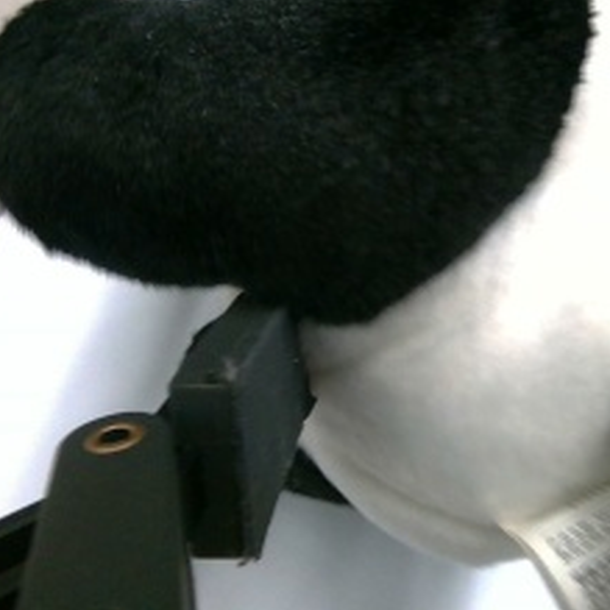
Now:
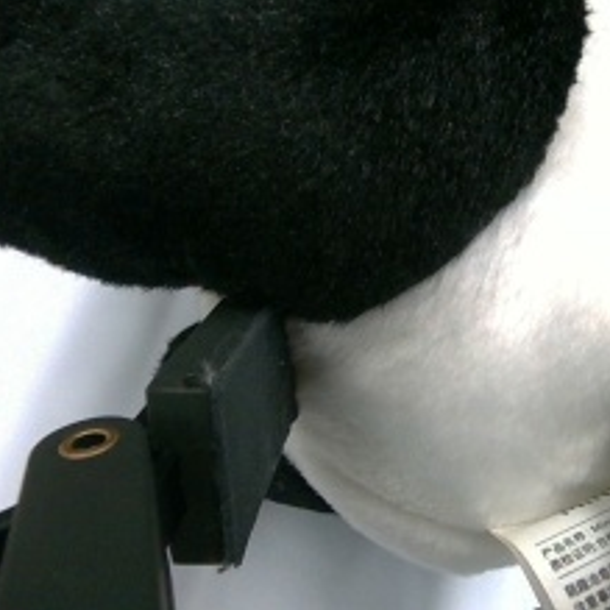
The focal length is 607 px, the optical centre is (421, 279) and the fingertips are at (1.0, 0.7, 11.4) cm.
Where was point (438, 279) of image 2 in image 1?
[453, 273]
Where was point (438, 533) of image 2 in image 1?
[449, 525]
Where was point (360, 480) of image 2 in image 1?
[375, 473]
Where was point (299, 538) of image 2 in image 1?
[316, 532]
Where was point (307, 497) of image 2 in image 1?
[324, 490]
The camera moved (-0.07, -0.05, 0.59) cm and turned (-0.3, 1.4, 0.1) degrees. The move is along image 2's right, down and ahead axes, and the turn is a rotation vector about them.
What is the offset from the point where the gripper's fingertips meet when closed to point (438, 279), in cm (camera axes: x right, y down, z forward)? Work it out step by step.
Same point in image 1: (453, 273)
Lens distortion: small
Corrected for the turn = (453, 273) rotated by (0.3, -1.4, -0.1) degrees = (438, 270)
Parallax in y = 270 - 279 = -9 px, too small to triangulate
Estimated depth ~ 9.7 cm
Right of the camera = (x - centre x) * depth / focal length = (438 - 421) * 9.7 / 607 = 0.3 cm
Down from the camera = (y - centre y) * depth / focal length = (279 - 279) * 9.7 / 607 = 0.0 cm
Offset = (right, down, depth) - fingertips = (0.3, 0.0, 9.7) - (1.0, 0.7, 11.4) = (-0.7, -0.7, -1.7) cm
Between the fingers? maybe
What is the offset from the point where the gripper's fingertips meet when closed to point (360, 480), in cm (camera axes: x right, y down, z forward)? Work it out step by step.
Same point in image 1: (375, 473)
Lens distortion: small, but the shift is too small to rely on once the turn is undone
Estimated depth ~ 10.0 cm
Right of the camera = (x - centre x) * depth / focal length = (360 - 421) * 10.0 / 607 = -1.0 cm
Down from the camera = (y - centre y) * depth / focal length = (480 - 279) * 10.0 / 607 = 3.3 cm
Offset = (right, down, depth) - fingertips = (-1.0, 3.3, 10.0) - (1.0, 0.7, 11.4) = (-2.0, 2.6, -1.4) cm
Between the fingers? no
